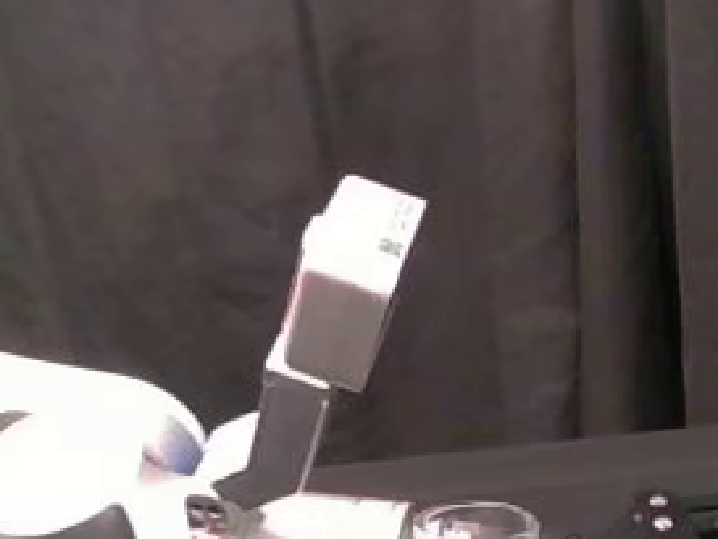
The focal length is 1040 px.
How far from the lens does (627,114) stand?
3.105 feet

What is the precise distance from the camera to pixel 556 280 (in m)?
1.085

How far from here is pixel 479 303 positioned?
1181 millimetres

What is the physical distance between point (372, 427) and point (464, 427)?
0.371ft

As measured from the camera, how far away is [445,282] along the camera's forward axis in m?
1.192

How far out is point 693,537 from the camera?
0.334 metres

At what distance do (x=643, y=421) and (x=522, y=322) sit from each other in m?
0.181

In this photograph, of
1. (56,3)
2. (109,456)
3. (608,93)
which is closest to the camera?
(109,456)

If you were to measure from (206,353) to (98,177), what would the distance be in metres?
0.249

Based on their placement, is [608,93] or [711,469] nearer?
[711,469]

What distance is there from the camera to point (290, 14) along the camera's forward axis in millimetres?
1151

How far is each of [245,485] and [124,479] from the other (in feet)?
0.181

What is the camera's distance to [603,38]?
3.088 ft

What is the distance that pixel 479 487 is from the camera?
0.667 m

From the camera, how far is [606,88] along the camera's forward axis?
947 mm

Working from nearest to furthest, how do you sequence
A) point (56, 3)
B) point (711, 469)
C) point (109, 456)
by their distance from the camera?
1. point (109, 456)
2. point (711, 469)
3. point (56, 3)

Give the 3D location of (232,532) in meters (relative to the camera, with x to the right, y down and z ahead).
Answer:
(-0.040, 0.085, 0.337)

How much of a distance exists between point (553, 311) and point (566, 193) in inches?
5.35

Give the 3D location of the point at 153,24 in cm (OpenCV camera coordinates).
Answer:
(-23.2, -27.9, 118.9)

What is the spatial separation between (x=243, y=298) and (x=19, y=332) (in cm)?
30.5

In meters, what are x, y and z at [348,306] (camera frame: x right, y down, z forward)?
(-0.002, 0.009, 0.255)

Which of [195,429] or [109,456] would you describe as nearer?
[109,456]
